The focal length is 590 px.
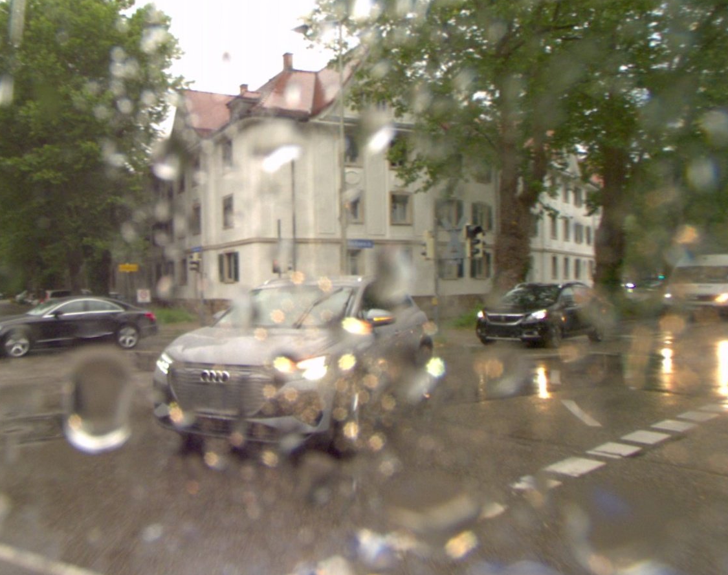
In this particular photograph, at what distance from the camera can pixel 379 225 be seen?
32689 mm

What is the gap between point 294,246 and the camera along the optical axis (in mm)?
29927

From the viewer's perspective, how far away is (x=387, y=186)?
33062 millimetres

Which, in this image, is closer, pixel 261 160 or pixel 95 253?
pixel 261 160

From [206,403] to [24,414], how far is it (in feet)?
13.0

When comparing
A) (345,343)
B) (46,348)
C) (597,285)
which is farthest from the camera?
(597,285)

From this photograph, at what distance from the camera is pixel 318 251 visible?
3043 centimetres

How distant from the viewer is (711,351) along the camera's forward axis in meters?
26.0

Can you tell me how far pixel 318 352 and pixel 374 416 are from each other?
36.3 inches

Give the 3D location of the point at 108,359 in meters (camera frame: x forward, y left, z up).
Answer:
(12.49, 5.84, -1.67)

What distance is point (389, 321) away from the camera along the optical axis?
6.98 metres

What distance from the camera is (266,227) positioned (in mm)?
29057

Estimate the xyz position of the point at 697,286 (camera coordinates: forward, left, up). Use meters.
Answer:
(26.68, -11.69, 0.01)

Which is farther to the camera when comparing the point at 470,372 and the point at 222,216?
the point at 222,216

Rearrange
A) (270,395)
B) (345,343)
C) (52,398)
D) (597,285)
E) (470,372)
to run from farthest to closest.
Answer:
(597,285), (470,372), (52,398), (345,343), (270,395)

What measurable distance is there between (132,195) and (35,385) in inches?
903

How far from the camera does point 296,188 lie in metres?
30.0

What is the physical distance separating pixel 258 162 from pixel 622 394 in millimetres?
18436

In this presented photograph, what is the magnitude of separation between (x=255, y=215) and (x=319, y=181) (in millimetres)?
3811

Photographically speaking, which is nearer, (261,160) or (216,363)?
(216,363)

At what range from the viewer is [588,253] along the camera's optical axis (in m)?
57.7

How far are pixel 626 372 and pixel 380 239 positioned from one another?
12.2 meters

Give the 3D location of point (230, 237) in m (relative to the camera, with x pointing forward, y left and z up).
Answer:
(31.12, 7.30, 2.70)
